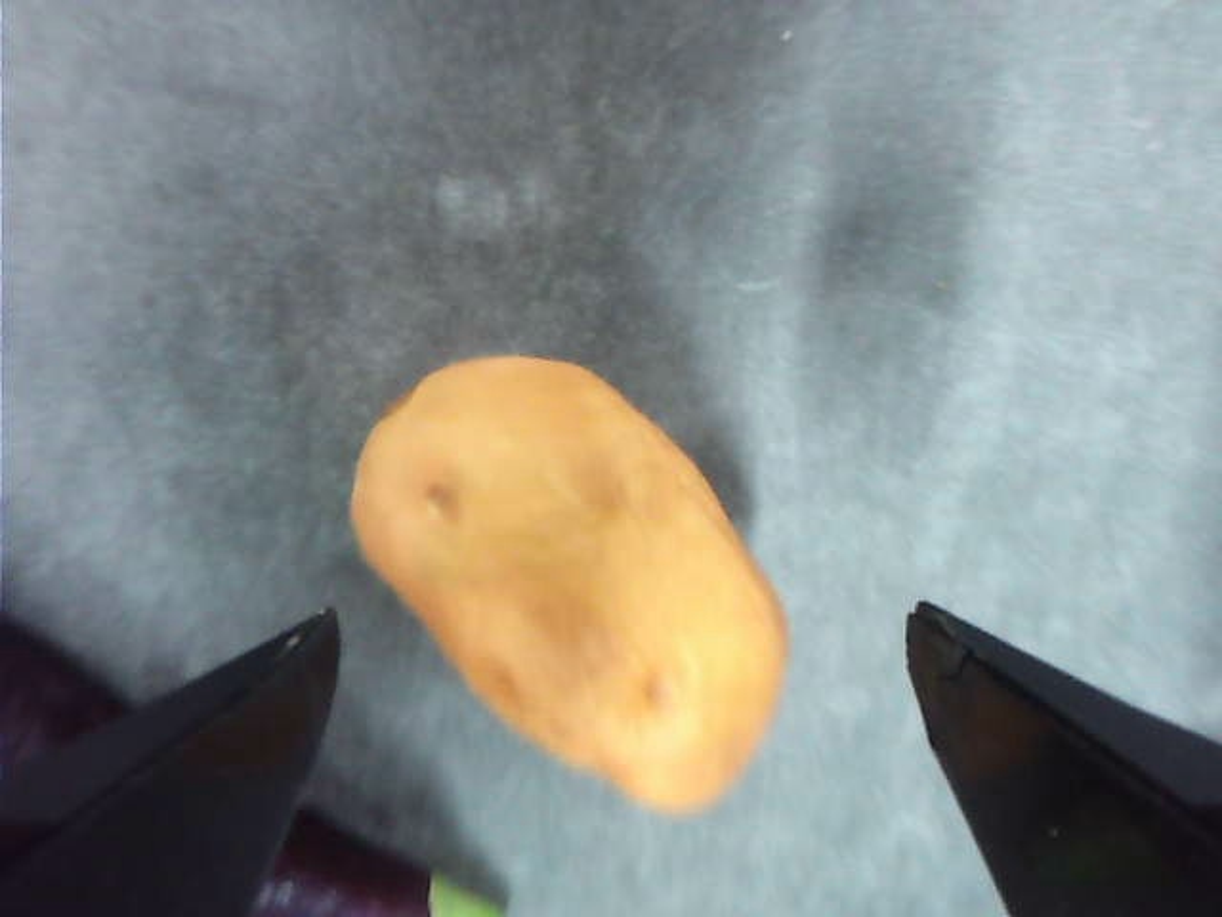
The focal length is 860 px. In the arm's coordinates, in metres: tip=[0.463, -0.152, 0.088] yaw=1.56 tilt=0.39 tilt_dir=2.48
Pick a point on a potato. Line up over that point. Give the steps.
Potato: pixel (569, 558)
Spot straight below the gripper: (603, 613)
Error right in the picture ≈ -0.005 m
Error up in the picture ≈ 0.009 m
Picture right, in the arm's axes = (cos(yaw), sin(yaw)) = (cos(1.56), sin(1.56)) = (0.011, 1.000)
Picture up, in the arm's axes = (-sin(yaw), cos(yaw)) = (-1.000, 0.011)
Move = error right × picture right + error up × picture up = -0.005 × (0.011, 1.000) + 0.009 × (-1.000, 0.011) = (-0.009, -0.005) m
Goal = tip + move = (0.463, -0.152) + (-0.009, -0.005) = (0.454, -0.157) m
Distance to move = √((-0.009)² + (-0.005)²) = 0.010 m
Lined up before the move (within 0.02 m)? 0.010 < 0.02, so yes
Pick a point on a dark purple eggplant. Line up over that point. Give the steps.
Dark purple eggplant: pixel (329, 874)
Spot straight below the gripper: (603, 613)
Error right in the picture ≈ -0.048 m
Error up in the picture ≈ -0.057 m
Picture right, in the arm's axes = (cos(yaw), sin(yaw)) = (cos(1.56), sin(1.56)) = (0.011, 1.000)
Picture up, in the arm's axes = (-sin(yaw), cos(yaw)) = (-1.000, 0.011)
Move = error right × picture right + error up × picture up = -0.048 × (0.011, 1.000) + (-0.057) × (-1.000, 0.011) = (0.056, -0.049) m
Goal = tip + move = (0.463, -0.152) + (0.056, -0.049) = (0.519, -0.201) m
Distance to move = √(0.056² + (-0.049)²) = 0.074 m
Lined up before the move (within 0.02 m)? 0.074 ≥ 0.02, so no
